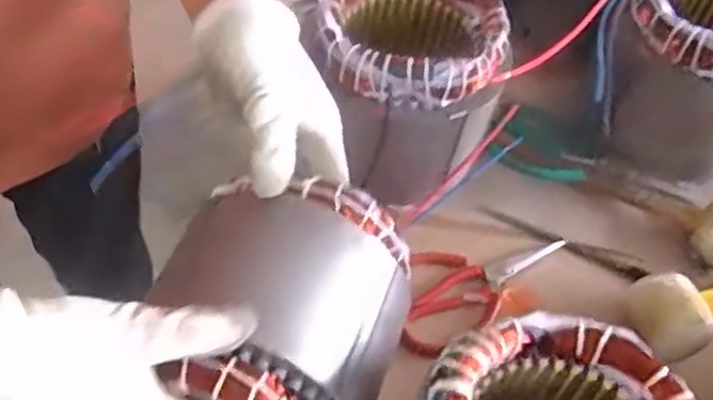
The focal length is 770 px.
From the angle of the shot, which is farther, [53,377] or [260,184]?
[260,184]

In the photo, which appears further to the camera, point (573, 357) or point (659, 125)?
point (659, 125)

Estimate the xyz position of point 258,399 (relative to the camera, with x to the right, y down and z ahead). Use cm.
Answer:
(-5.2, 10.7, 40.3)

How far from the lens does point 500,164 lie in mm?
675

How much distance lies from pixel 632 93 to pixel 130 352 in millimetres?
493

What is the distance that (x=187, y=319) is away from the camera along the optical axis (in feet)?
1.26

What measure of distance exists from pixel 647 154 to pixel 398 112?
256mm

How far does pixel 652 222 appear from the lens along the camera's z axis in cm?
65.2

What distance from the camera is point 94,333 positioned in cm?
37.8

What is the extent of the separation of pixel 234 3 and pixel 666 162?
1.332ft

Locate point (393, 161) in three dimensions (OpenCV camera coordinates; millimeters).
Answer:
(28, -29, 596)

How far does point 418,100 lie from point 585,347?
0.679ft

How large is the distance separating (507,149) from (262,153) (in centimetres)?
27.7

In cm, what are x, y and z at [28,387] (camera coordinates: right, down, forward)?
(-16.2, 9.3, 36.6)

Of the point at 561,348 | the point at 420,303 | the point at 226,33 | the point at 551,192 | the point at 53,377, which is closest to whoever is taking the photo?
the point at 53,377

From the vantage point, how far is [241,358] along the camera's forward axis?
413 mm

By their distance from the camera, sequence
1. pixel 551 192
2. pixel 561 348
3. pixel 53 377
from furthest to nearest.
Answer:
1. pixel 551 192
2. pixel 561 348
3. pixel 53 377

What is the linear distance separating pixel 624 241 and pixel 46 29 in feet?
1.63

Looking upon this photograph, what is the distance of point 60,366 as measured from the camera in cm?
37.1

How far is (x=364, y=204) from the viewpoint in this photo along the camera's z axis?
1.597 ft

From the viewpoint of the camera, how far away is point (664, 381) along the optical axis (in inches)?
16.03

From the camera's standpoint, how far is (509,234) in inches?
25.84

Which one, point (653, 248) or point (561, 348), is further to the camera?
point (653, 248)
